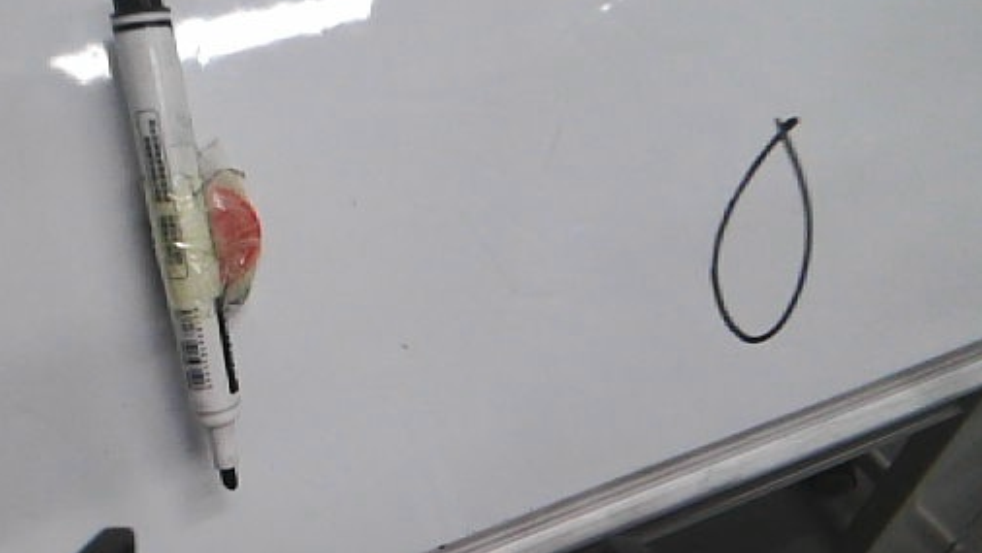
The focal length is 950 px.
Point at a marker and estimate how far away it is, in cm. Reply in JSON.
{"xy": [148, 65], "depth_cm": 23.9}
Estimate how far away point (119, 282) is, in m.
0.271
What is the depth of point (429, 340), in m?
0.308
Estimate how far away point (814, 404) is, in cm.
37.1
